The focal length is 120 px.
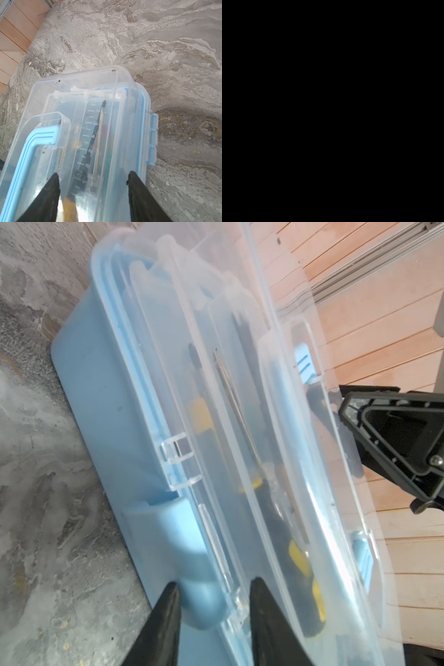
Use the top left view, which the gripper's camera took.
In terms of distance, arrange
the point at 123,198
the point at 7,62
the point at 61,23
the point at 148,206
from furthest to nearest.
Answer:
the point at 7,62
the point at 61,23
the point at 123,198
the point at 148,206

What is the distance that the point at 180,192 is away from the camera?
0.170m

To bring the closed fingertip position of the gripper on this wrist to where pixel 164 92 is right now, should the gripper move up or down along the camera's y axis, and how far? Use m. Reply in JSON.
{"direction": "up", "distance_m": 0.078}

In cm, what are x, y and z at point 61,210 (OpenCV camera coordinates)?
(-5.6, 10.5, 13.3)

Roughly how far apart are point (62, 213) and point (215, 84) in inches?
9.89

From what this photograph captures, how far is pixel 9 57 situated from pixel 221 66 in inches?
29.34

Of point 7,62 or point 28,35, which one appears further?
point 28,35

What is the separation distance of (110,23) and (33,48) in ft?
1.220

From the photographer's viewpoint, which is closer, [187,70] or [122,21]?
[187,70]

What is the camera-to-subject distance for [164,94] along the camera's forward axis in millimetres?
217

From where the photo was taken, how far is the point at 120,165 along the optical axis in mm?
107

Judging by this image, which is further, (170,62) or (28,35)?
(28,35)

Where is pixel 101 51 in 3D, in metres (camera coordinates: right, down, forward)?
(-0.027, -0.141, 0.310)

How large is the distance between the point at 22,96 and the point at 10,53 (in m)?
0.304

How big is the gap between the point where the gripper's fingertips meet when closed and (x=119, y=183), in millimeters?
25

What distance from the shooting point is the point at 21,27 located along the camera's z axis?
20.88 inches

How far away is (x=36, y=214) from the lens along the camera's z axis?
5.6 cm

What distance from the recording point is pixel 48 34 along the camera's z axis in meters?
0.467

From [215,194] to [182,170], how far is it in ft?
0.110

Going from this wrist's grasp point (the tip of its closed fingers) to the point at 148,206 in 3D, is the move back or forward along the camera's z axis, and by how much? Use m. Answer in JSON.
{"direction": "back", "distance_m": 0.026}

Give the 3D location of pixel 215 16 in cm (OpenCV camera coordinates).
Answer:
(16.6, -14.5, 23.0)

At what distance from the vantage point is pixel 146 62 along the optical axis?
25.0 cm

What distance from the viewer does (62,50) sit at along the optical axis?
1.267 ft

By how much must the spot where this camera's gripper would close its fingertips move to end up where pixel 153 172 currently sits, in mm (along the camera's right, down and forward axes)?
(74, 32, 93)

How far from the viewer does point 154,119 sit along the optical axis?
145mm

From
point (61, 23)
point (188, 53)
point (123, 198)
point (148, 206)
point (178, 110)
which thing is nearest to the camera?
point (148, 206)
